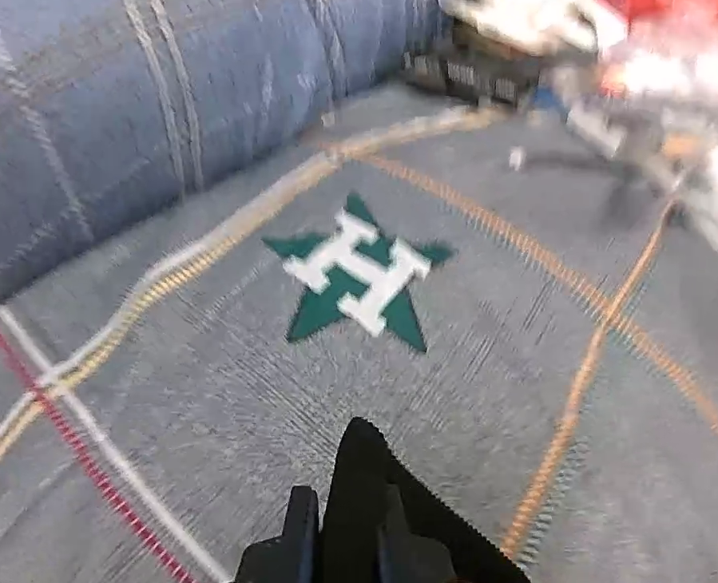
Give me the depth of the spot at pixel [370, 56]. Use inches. 15.5 inches
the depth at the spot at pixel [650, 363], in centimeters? 24.3 centimeters
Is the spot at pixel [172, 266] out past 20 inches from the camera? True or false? false
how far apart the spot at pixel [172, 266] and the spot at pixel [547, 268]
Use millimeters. 209 millimeters
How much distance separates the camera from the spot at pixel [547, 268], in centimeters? 27.2 centimeters
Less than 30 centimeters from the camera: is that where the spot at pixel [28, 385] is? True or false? true
